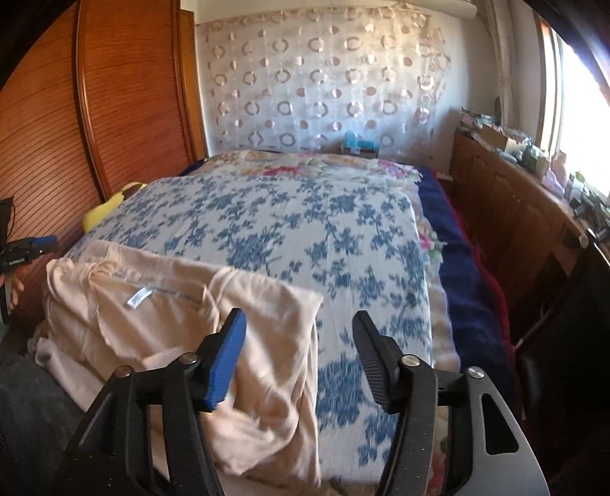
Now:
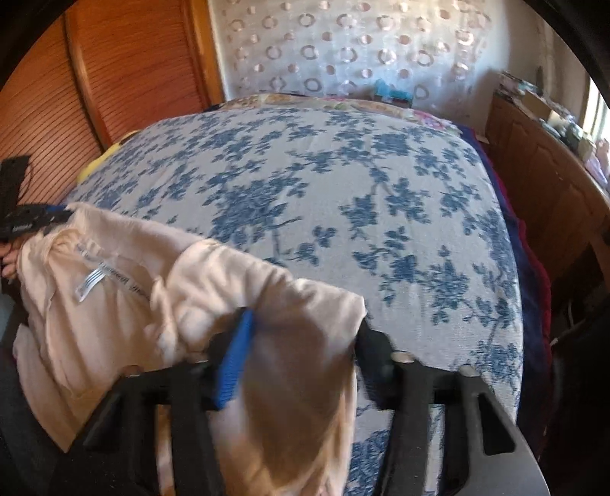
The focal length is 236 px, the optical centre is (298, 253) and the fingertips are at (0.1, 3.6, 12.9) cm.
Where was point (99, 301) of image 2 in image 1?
[148, 308]
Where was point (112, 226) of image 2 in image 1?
[150, 260]
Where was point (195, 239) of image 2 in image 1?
[221, 266]
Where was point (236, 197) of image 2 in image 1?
[240, 245]
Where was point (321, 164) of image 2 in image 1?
[293, 222]
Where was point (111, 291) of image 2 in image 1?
[160, 301]
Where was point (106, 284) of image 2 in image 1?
[153, 297]
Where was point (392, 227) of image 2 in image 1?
[336, 259]
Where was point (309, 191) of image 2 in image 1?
[286, 241]
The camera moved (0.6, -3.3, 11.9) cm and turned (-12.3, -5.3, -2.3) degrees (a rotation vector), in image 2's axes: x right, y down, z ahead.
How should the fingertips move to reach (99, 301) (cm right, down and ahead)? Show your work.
In image 1: (148, 308)
Lens distortion: too large to triangulate
Depth ~ 13.6 cm
Right of the camera ~ -16.0 cm
Down from the camera ~ 3.9 cm
Offset = (right, down, depth) - fingertips = (-16.0, 3.9, 13.6) - (0.1, 3.6, 12.9) = (-16.1, 0.3, 0.7) cm
Between the fingers? no
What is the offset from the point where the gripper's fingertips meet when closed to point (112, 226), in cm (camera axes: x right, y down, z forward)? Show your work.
In image 1: (150, 260)
Lens distortion: too large to triangulate
Depth ~ 17.9 cm
Right of the camera ~ -18.4 cm
Down from the camera ~ -2.7 cm
Offset = (right, down, depth) - fingertips = (-18.4, -2.7, 17.9) - (0.1, 3.6, 12.9) = (-18.5, -6.3, 5.0) cm
Between the fingers? no
